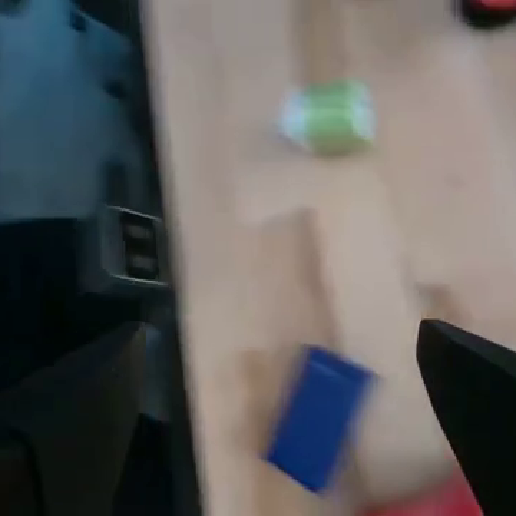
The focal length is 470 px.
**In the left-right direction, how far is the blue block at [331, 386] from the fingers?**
right 0.031 meters

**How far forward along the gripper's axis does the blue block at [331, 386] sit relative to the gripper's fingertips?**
roughly 0.094 meters

